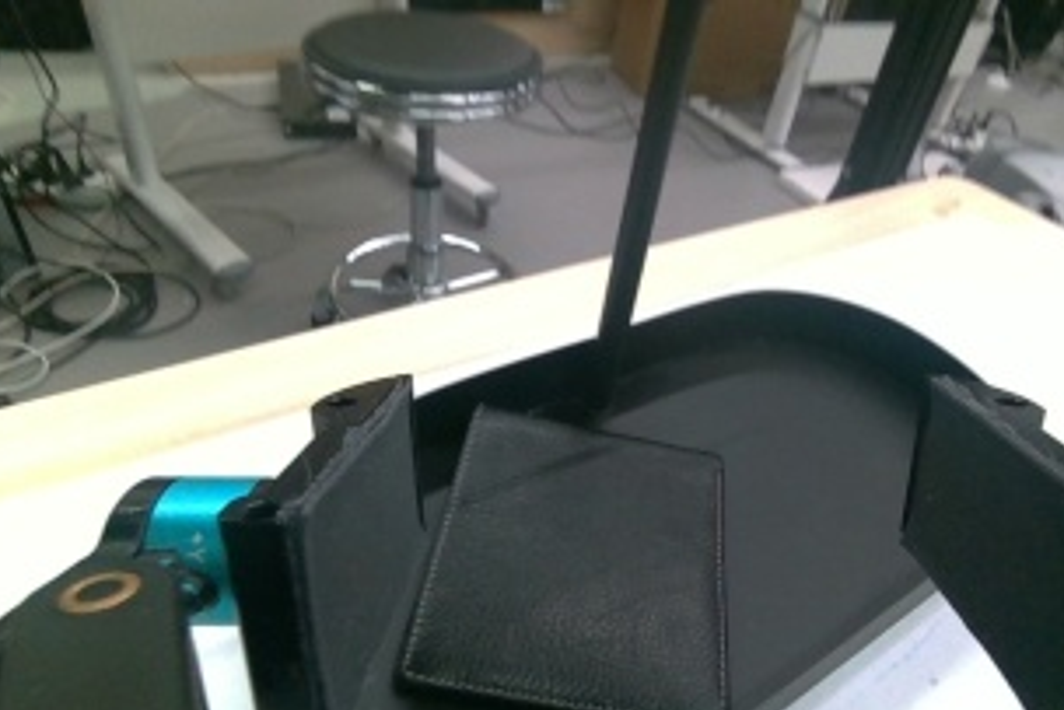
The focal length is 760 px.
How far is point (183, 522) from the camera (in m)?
0.080
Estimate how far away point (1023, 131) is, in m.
2.672
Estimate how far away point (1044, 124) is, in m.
2.785
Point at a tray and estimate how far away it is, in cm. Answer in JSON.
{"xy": [834, 435], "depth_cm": 34.0}
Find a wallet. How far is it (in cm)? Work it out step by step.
Location: (568, 564)
Edges: (436, 545), (722, 595)
Size in the image = √((722 - 436)² + (595 - 545)²) = 290 px
Actual size ≈ 9.3 cm
Depth = focal length × actual size / size in the image = 760 × 9.3 / 290 = 24.4 cm
